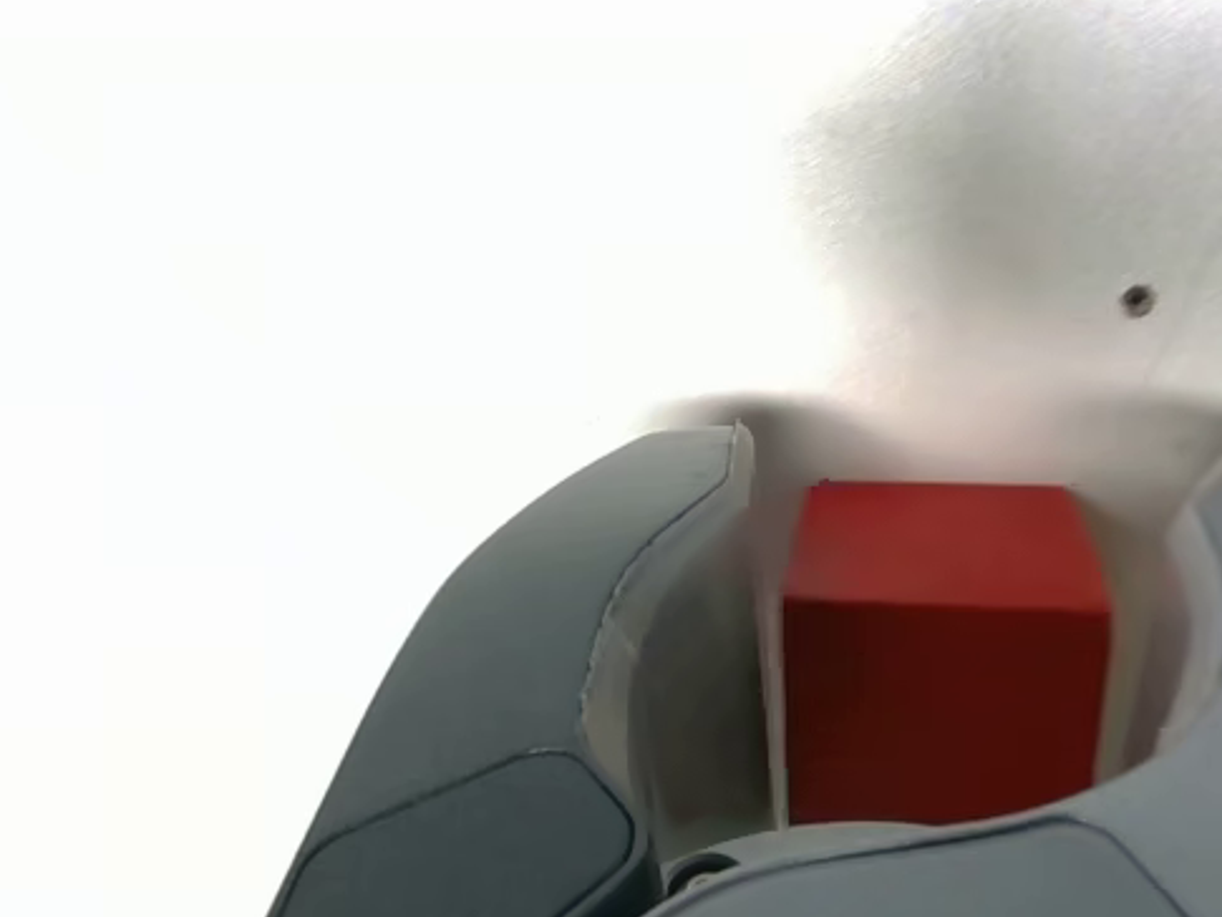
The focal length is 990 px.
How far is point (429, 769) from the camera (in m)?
0.075
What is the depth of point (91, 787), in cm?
21.1
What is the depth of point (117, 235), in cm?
15.8
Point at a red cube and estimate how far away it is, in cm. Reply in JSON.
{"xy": [948, 678], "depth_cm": 12.3}
